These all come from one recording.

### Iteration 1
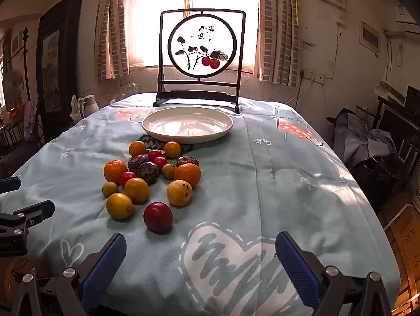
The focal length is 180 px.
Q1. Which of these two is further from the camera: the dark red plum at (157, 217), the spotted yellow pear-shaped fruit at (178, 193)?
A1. The spotted yellow pear-shaped fruit.


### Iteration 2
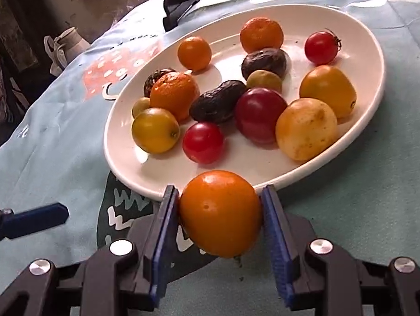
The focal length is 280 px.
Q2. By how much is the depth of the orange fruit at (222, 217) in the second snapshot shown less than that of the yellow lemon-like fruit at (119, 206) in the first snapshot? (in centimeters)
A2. 12.0 cm.

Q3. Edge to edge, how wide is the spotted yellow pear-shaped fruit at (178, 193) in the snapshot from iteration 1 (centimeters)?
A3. Approximately 3.8 cm.

